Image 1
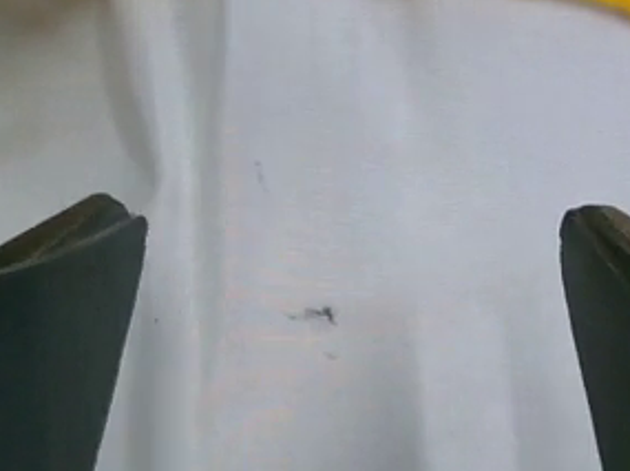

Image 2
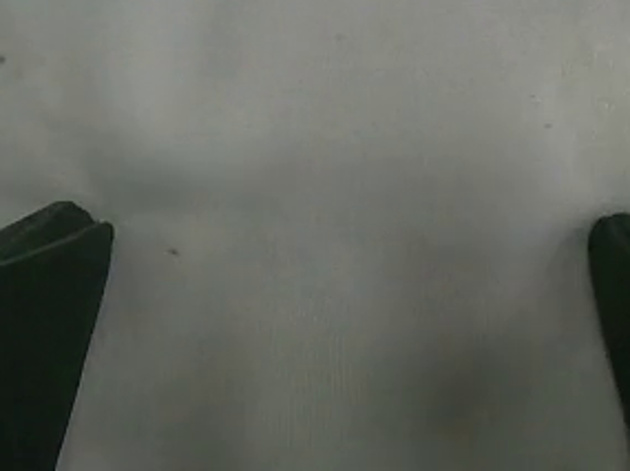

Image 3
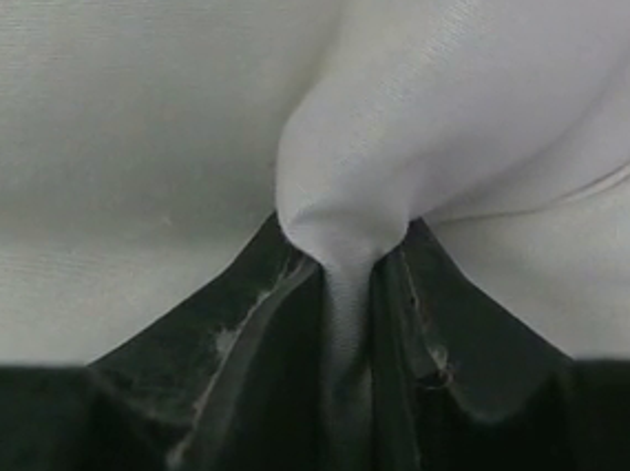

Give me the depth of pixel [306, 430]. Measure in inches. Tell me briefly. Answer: From where the picture was taken, pixel [306, 430] is about 4.1 inches away.
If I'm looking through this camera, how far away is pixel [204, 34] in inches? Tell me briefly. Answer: From where the picture was taken, pixel [204, 34] is about 4.0 inches away.
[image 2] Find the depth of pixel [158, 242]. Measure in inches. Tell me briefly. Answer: The estimated depth of pixel [158, 242] from the camera is 5.8 inches.
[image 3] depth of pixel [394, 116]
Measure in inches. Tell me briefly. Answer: Pixel [394, 116] has a depth from the camera of 3.8 inches.
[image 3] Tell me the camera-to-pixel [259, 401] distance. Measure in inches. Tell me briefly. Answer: Relative to the camera, pixel [259, 401] sits at a depth of 2.8 inches.
